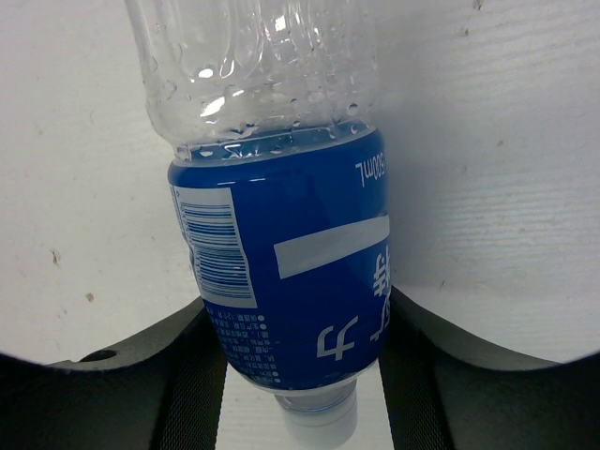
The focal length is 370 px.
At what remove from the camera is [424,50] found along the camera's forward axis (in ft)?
0.38

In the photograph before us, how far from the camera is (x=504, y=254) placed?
13.6 centimetres

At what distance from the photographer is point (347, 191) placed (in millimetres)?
83

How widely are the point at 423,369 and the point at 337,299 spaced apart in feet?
0.08

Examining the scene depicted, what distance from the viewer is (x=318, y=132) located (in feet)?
0.28

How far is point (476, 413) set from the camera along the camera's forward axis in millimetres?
58

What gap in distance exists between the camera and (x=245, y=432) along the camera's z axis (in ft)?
0.69

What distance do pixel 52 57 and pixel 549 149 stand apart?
18.7 centimetres

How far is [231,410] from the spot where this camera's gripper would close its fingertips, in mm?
107

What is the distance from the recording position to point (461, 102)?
12.0cm

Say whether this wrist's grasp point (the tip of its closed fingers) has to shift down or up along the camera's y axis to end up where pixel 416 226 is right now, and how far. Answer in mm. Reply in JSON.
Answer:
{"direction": "up", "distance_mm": 20}

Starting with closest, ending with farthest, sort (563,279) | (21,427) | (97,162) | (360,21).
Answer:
(21,427) → (360,21) → (563,279) → (97,162)

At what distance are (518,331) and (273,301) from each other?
11.2cm

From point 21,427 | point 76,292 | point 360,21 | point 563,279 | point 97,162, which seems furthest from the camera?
point 76,292

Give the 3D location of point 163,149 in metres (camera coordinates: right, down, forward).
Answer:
(-0.059, -0.033, 0.150)

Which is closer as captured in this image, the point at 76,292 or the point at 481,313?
the point at 481,313

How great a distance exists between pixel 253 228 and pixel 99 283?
0.14 metres

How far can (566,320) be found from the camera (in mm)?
141

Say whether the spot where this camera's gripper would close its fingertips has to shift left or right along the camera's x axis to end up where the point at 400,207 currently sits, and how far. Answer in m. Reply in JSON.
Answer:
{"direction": "right", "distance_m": 0.036}

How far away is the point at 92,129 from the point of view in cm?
15.4

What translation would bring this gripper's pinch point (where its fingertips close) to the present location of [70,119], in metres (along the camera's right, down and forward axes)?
(-0.098, -0.065, 0.004)

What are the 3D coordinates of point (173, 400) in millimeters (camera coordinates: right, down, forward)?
(-28, 36, 77)

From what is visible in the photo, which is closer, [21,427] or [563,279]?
[21,427]

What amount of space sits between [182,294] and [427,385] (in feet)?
0.43

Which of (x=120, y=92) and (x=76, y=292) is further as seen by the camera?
(x=76, y=292)

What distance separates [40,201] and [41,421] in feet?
0.55

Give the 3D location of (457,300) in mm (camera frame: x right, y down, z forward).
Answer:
(60, 28, 148)
